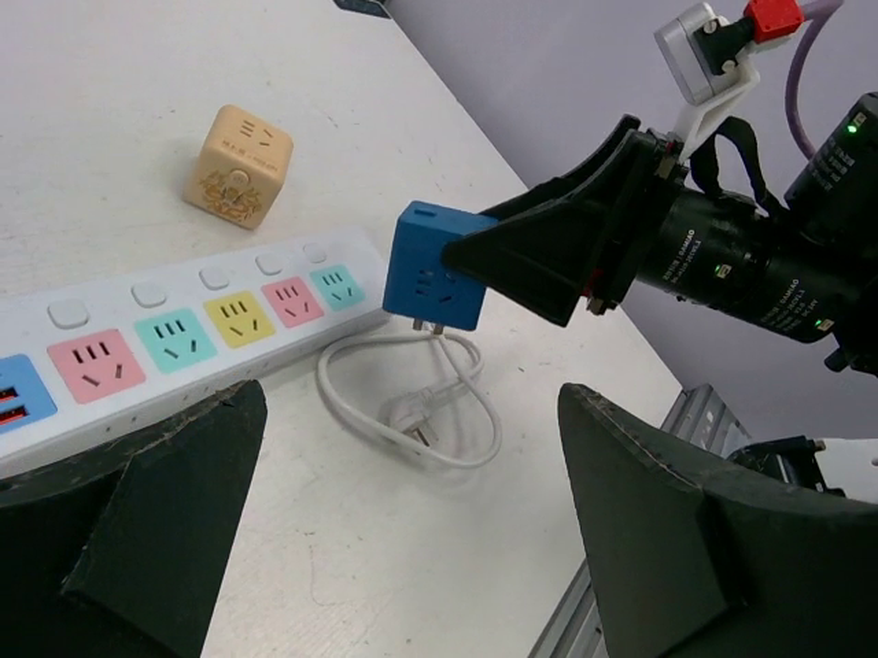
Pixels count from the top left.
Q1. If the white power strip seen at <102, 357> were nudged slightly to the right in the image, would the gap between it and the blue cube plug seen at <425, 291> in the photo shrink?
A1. yes

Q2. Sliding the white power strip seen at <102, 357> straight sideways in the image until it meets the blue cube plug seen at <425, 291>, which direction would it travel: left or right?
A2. right

